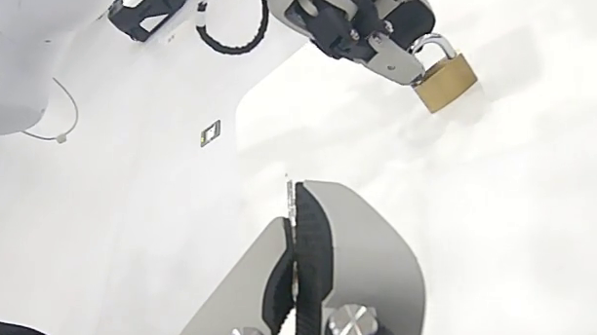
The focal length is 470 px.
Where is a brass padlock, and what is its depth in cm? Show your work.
Pixel: (449, 78)
Endpoints: (414, 86), (457, 54)
Size in the image = sqrt((457 - 414)^2 + (86 - 54)^2) = 54 px
True size: about 3.9 cm
Depth = focal length * true size / size in the image = 470 * 3.9 / 54 = 33.9 cm
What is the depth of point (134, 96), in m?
3.039
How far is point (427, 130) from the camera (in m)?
0.372
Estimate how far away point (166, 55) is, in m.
3.049
